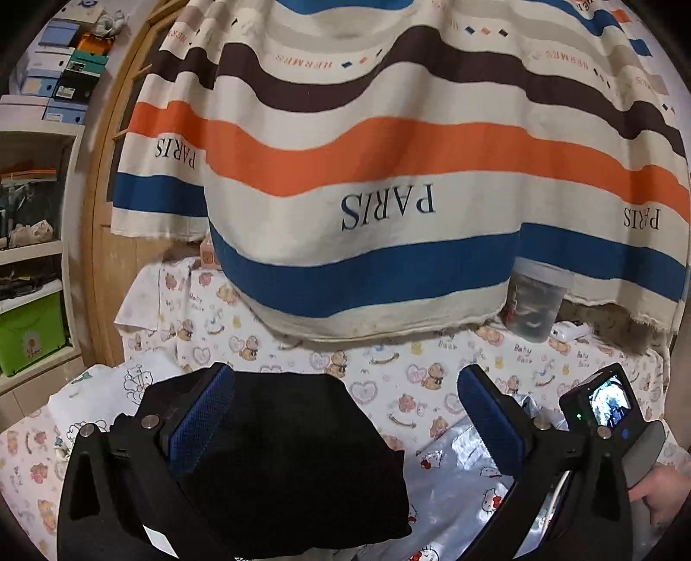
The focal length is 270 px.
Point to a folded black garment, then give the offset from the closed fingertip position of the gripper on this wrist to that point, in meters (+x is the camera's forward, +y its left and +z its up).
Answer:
(293, 452), offset (0.000, 0.029, -0.060)

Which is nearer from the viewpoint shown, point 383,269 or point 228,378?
point 228,378

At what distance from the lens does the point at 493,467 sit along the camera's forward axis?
239 millimetres

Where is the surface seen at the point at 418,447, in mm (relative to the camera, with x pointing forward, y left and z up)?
(283, -94, -200)

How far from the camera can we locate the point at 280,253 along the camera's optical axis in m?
0.253

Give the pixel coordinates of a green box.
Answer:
(30, 332)

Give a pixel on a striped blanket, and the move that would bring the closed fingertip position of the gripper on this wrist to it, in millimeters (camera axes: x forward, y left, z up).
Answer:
[388,172], offset (114, -45, 151)

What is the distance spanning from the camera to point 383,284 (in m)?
0.291

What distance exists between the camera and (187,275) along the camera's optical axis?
404mm

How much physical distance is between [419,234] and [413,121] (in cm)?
12.5

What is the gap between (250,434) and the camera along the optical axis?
136 mm

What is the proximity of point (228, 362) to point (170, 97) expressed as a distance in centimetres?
48.4

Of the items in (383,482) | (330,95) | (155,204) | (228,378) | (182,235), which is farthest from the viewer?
(182,235)

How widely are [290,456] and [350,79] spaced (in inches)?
16.14

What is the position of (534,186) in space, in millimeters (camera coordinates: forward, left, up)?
(306, -288, 155)

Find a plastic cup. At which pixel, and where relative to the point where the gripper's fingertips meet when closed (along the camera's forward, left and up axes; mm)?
[536,302], offset (168, -267, 16)

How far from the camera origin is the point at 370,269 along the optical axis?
11.22 inches

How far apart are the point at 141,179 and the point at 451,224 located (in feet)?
1.637

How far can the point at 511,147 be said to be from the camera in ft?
0.820

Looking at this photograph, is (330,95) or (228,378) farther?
(330,95)

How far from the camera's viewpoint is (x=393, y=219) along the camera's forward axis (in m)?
0.276
